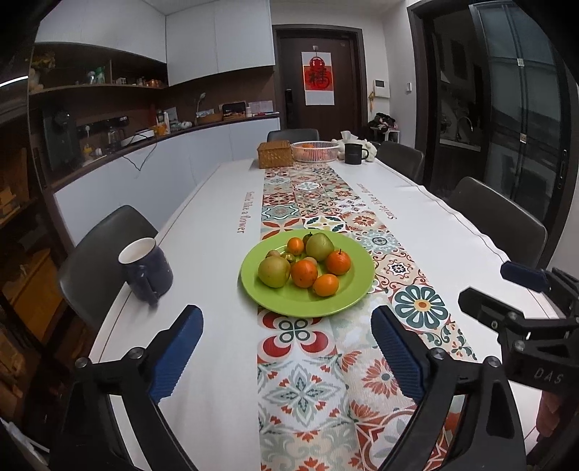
**Give me the direct distance from the flat lime-green plate at [347, 303] to the dark blue mug at [147, 270].**
Just about 31.3 cm.

**Which is farther away in this picture, the green pear or the flat lime-green plate?**
The green pear, I'd say.

**what is distance between the green pear at [319, 246] and the round yellow-green apple at [274, 272]**
Around 9.3 cm.

**Find the true width of the round yellow-green apple.**
4.7 cm

**What's the camera depth reading for the dark blue mug?**
It's 30.9 cm away.

